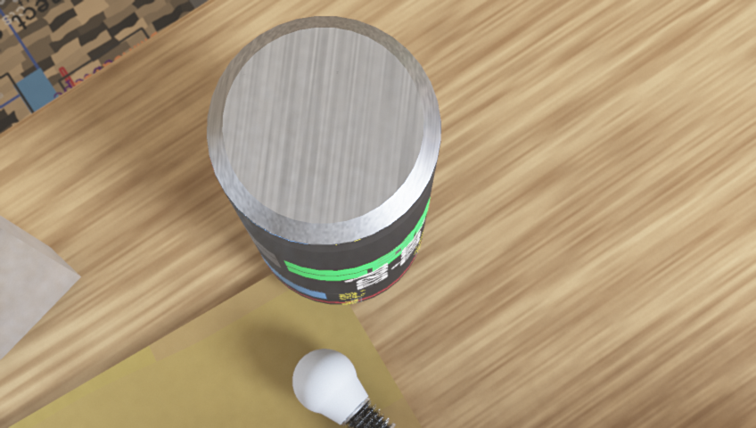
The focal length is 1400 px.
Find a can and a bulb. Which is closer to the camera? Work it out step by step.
Can: at (327, 154), depth ≈ 31.2 cm
Bulb: at (334, 390), depth ≈ 41.8 cm
Depths: 31.2 < 41.8
Answer: can
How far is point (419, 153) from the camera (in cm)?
31.2
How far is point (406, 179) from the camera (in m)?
0.31
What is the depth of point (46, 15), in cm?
126.8
